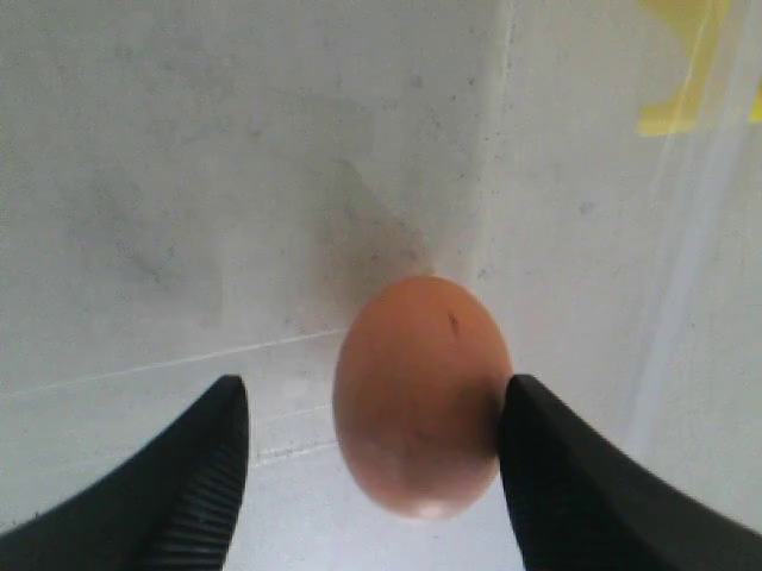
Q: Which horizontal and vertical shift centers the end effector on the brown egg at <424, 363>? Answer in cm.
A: 1.0 centimetres right, 1.1 centimetres up
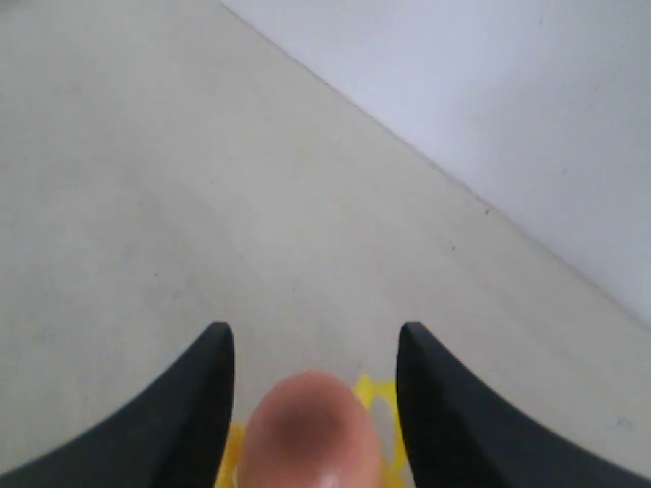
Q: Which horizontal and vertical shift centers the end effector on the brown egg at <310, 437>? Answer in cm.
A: 0.3 centimetres left, 2.7 centimetres down
